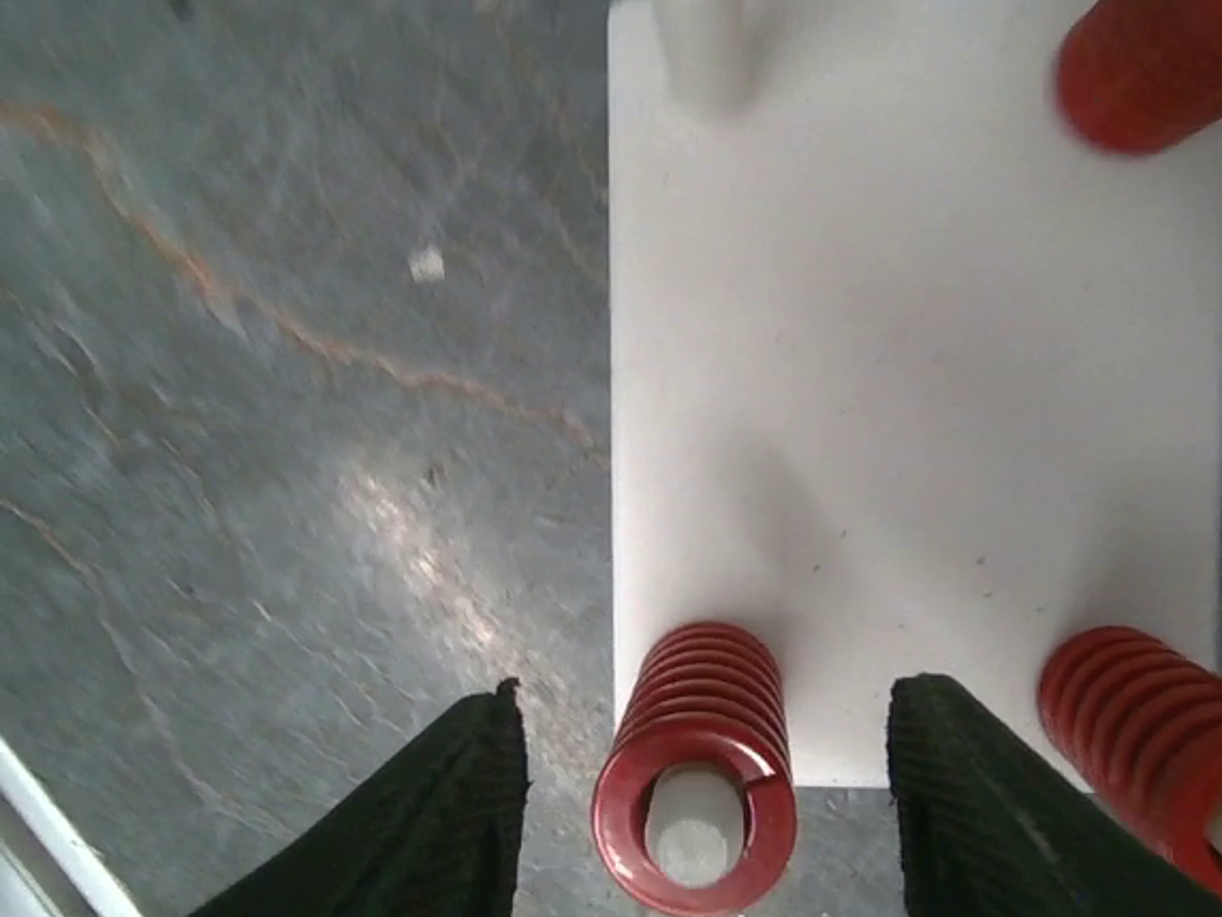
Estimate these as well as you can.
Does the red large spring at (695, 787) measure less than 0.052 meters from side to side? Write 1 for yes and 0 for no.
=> 1
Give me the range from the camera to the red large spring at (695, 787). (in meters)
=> Somewhere near 0.122 meters.
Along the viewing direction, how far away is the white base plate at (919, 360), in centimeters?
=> 16.7 centimeters from the camera.
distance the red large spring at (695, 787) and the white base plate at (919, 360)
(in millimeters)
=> My estimate is 92 millimeters.
